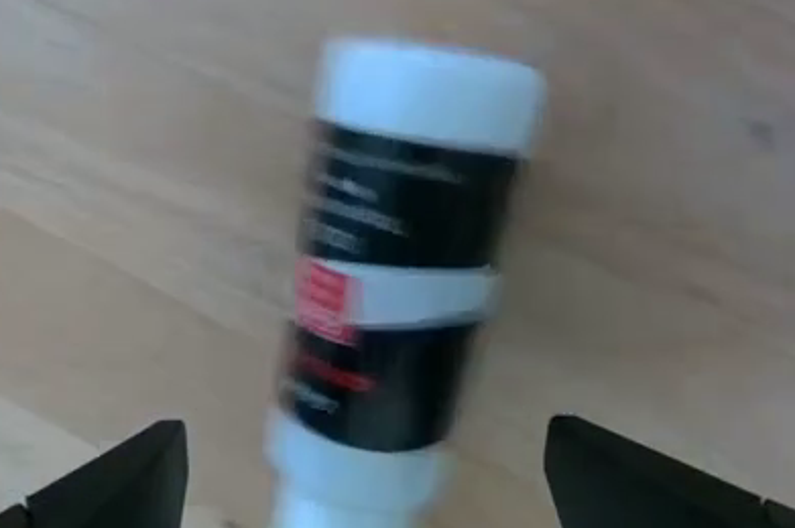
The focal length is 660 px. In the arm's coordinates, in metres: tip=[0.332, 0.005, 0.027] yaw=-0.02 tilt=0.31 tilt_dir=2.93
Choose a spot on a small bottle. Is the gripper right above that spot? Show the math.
Small bottle: at (395, 319)
Going straight down, the gripper lands at: (361, 440)
Gap right in the image ≈ 0.006 m
Gap up in the image ≈ 0.023 m
Image right, in the arm's axes = (cos(yaw), sin(yaw)) = (cos(-0.02), sin(-0.02)) = (1.000, -0.020)
Image up, in the arm's axes = (-sin(yaw), cos(yaw)) = (0.020, 1.000)
Move = gap right × image right + gap up × image up = 0.006 × (1.000, -0.020) + 0.023 × (0.020, 1.000) = (0.006, 0.023) m
Goal = tip + move = (0.332, 0.005) + (0.006, 0.023) = (0.338, 0.028) m
Length of the move = √(0.006² + 0.023²) = 0.024 m
Lined up (within 0.02 m)? 0.024 ≥ 0.02, so no
